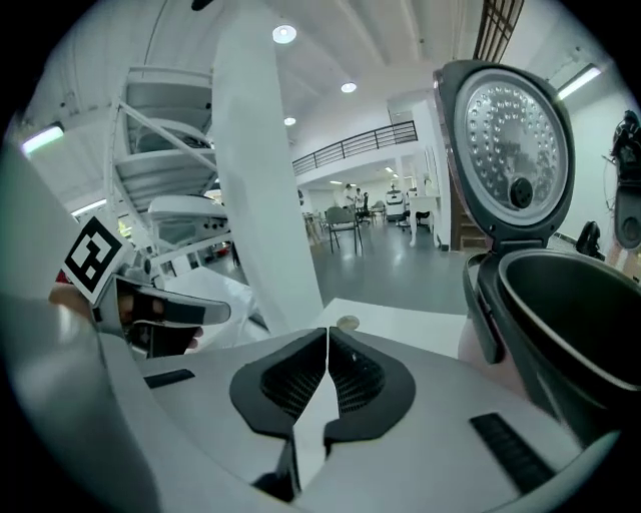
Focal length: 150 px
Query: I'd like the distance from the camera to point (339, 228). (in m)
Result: 2.462 m
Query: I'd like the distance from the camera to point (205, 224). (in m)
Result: 0.584 m
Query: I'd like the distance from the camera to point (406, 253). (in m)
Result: 2.093 m
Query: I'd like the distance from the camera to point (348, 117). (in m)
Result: 4.397 m
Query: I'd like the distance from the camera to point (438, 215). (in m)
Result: 1.857 m
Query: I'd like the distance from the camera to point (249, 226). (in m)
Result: 0.503 m
